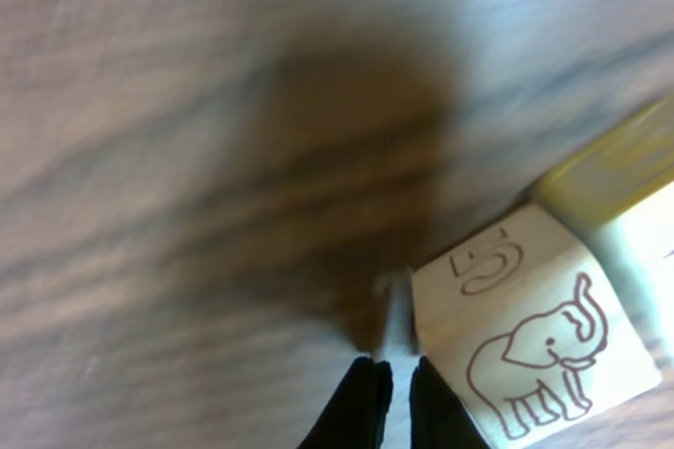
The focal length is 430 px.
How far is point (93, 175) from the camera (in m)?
0.09
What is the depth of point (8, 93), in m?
0.09
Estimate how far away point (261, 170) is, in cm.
9.1
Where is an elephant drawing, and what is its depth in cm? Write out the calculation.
Location: (528, 364)
Opposite edges: (492, 408), (606, 326)
Size in pixels = √((606 - 492)² + (408 - 326)²) = 140 px
True size ≈ 2.5 cm
Distance = focal length × true size / size in pixels = 430 × 2.5 / 140 = 7.7 cm
